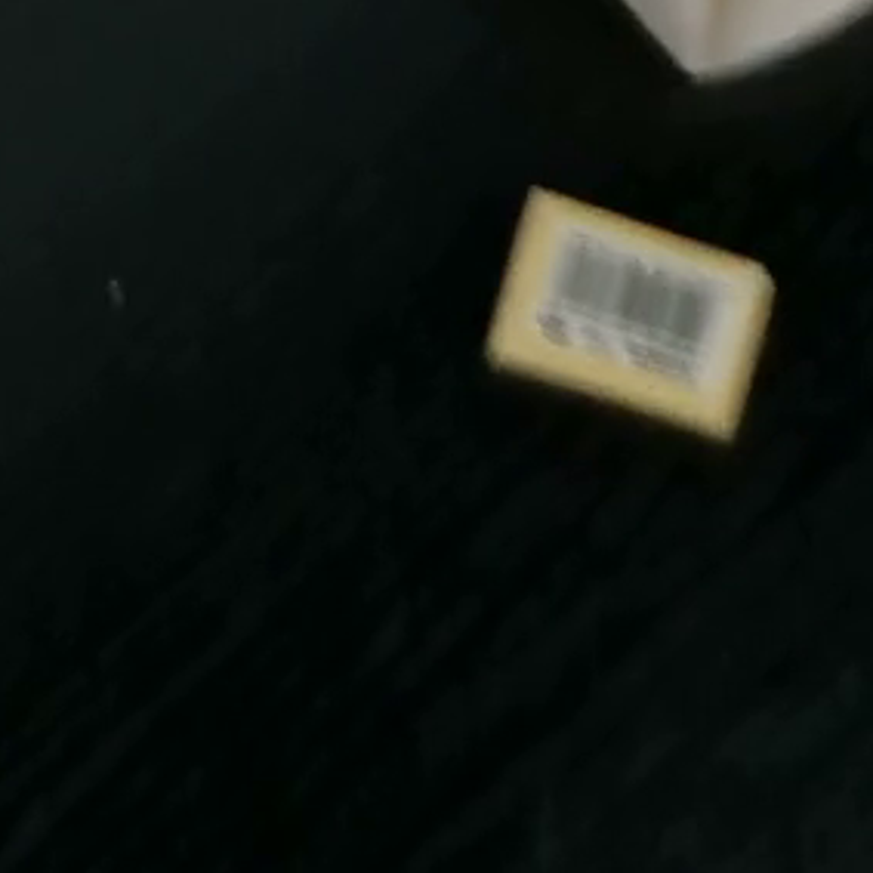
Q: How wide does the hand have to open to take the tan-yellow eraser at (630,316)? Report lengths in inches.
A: About 1 in.
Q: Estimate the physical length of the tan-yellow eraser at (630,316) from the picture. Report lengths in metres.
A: It's 0.04 m long.
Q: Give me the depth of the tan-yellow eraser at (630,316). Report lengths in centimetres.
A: Depth: 25 cm.
